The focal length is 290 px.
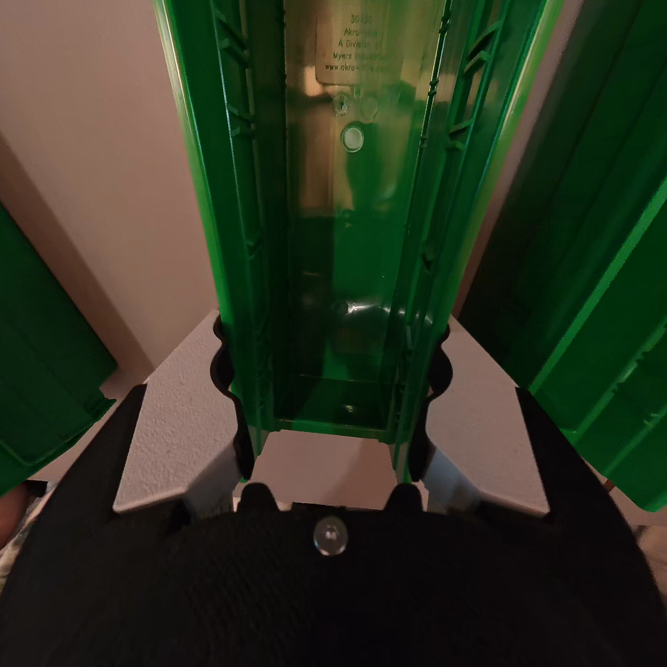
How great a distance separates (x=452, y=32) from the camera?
0.394 feet

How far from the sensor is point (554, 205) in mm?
129

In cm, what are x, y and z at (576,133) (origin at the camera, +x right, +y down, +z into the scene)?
(10.2, -8.4, 12.3)

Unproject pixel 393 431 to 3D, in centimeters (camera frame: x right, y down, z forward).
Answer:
(3.5, 5.8, 17.5)

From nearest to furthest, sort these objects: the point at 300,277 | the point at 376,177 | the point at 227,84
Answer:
the point at 227,84 < the point at 376,177 < the point at 300,277

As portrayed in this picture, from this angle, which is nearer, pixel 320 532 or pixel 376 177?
pixel 320 532

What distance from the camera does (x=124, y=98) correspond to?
0.17 m

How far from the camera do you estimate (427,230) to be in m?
0.13

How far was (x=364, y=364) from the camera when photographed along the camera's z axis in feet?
0.70

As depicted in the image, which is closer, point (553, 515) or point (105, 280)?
point (553, 515)

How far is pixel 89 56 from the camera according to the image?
0.16 meters

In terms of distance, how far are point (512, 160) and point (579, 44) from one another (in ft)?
0.16

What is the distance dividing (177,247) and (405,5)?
0.609ft

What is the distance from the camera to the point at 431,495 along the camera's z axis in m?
0.08

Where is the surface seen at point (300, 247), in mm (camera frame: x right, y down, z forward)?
(-20, -53, 177)

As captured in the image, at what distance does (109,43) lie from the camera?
15.3 centimetres

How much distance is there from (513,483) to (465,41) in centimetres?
14.5

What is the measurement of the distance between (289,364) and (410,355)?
92 mm

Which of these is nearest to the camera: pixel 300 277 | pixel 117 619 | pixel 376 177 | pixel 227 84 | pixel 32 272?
pixel 117 619

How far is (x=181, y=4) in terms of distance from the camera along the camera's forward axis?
76mm

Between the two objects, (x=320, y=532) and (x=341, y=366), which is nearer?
(x=320, y=532)

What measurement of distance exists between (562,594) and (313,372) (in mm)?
180

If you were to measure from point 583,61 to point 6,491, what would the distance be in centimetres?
37.8
